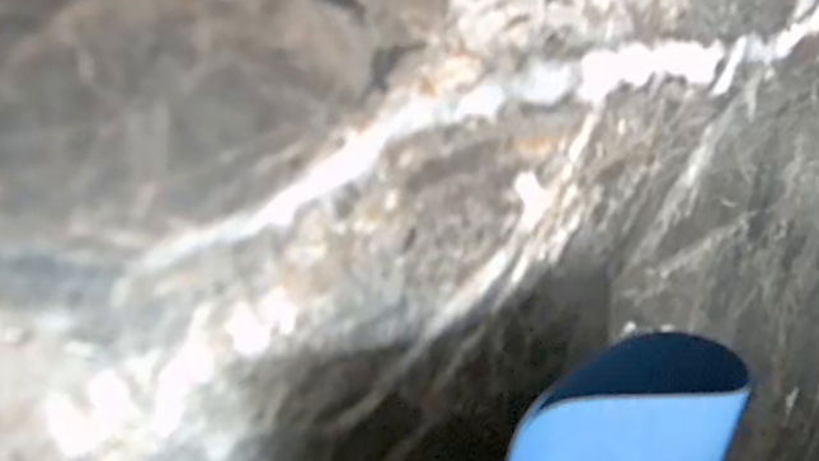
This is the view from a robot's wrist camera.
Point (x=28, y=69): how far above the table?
0.000 metres
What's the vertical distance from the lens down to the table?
0.055 metres
